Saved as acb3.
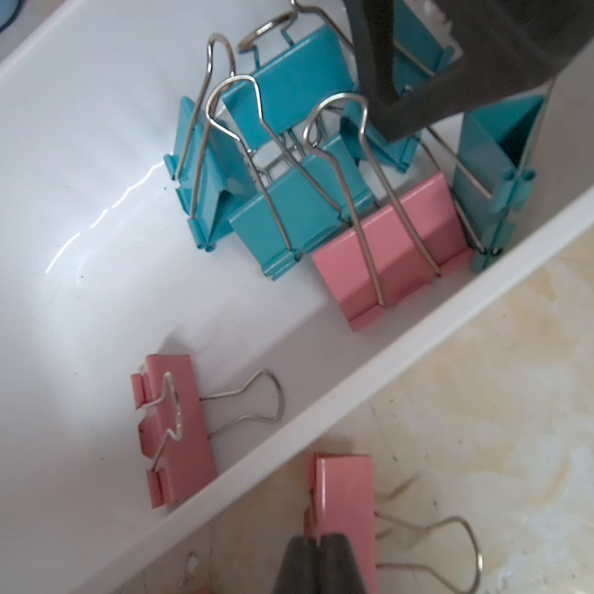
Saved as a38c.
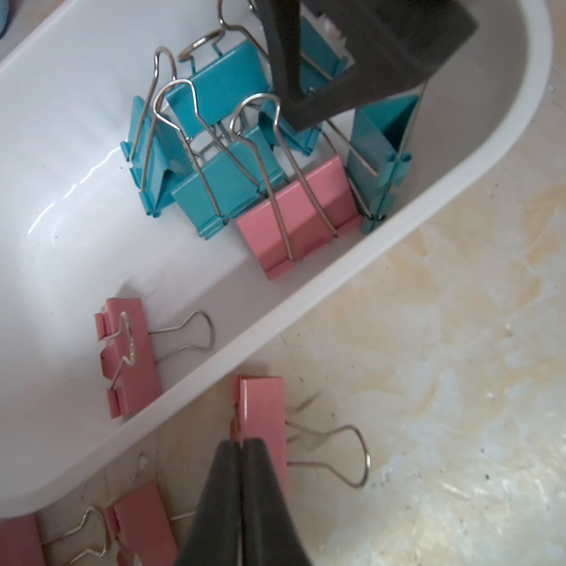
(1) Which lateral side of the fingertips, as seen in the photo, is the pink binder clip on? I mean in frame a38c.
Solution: Left
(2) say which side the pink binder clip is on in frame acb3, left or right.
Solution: Left
